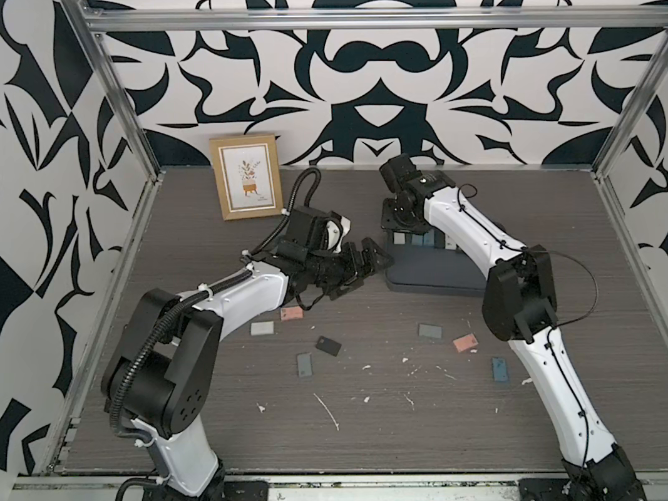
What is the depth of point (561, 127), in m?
1.189
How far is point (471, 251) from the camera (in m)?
0.714
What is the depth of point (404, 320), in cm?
96.4
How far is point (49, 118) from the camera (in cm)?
86.6
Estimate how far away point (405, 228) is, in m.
0.971
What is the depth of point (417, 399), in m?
0.870
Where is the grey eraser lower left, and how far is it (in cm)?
(303, 361), 90.1 cm
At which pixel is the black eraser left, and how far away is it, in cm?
(328, 346), 93.0 cm
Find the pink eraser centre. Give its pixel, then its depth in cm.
(468, 341), 92.8 cm
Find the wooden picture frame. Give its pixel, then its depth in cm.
(249, 177), 108.1 cm
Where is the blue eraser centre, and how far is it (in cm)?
(499, 364), 89.5 cm
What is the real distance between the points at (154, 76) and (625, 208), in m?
1.175
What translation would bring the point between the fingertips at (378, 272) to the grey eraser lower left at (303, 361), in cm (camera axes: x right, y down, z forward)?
-14.1, 16.9, 0.1
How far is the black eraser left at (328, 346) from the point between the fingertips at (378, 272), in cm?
18.0
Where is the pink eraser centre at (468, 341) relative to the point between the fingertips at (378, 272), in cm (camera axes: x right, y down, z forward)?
17.8, 13.9, 2.9
